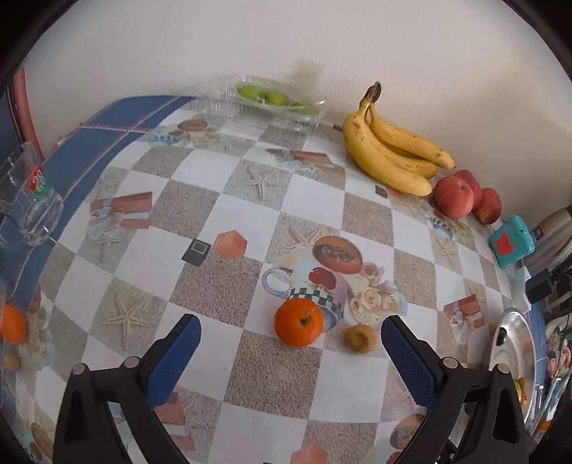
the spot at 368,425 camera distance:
13.5 cm
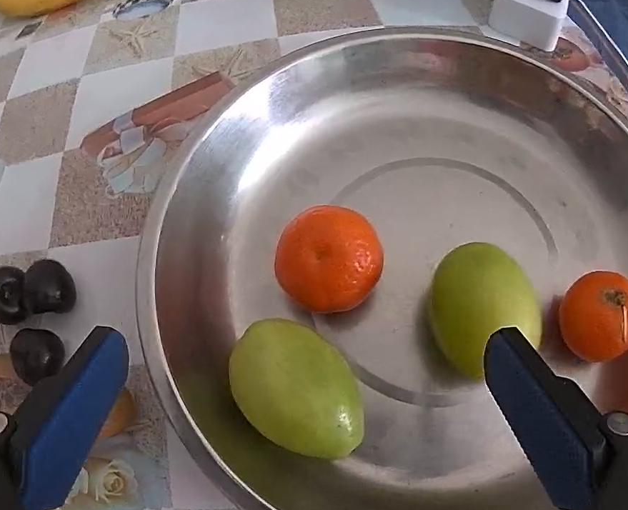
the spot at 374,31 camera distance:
19.6 cm
